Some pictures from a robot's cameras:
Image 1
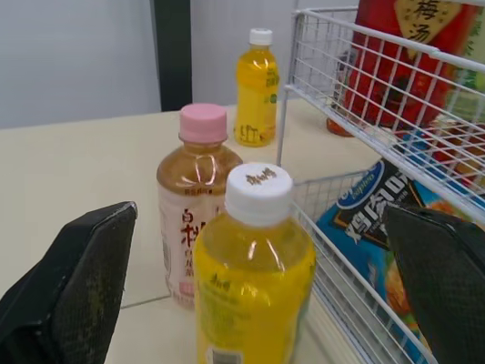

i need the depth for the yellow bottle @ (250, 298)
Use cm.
15.8
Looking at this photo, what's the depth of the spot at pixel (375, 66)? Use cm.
20.5
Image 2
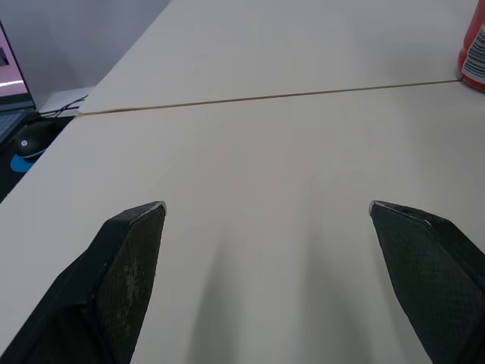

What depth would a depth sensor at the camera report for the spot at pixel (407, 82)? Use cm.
23.1
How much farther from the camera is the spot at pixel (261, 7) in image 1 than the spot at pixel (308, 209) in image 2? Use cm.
58.8
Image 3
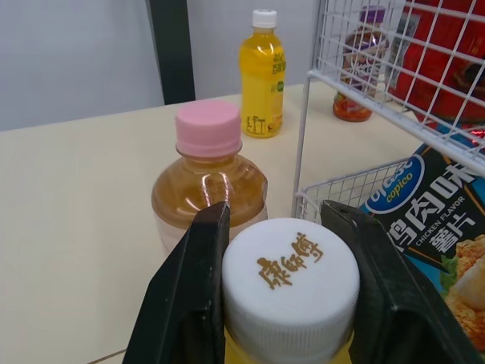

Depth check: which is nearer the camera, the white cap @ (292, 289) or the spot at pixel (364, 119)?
white cap @ (292, 289)
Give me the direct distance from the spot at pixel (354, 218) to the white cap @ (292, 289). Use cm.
2.8
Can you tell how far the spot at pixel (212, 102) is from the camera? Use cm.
14.9
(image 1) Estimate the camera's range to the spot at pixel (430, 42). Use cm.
19.5
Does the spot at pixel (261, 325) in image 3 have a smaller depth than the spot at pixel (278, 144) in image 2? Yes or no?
yes
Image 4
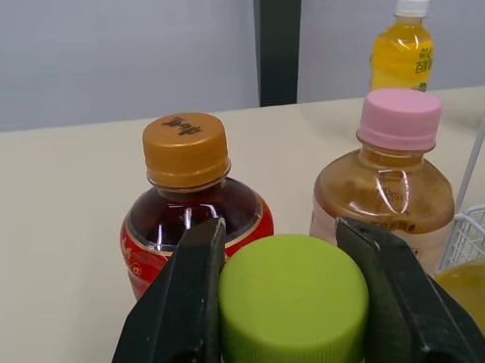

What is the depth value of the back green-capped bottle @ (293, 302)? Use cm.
7.1
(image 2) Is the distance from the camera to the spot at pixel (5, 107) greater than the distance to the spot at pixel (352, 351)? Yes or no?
yes
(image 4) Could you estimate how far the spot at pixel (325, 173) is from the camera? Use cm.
17.5
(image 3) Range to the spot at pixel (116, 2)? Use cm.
57.1
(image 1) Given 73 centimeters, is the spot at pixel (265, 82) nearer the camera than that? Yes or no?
yes
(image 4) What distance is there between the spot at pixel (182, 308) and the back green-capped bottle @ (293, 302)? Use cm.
2.1
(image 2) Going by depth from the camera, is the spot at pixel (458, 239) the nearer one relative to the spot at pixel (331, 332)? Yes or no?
yes
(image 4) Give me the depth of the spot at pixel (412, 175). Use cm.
15.4
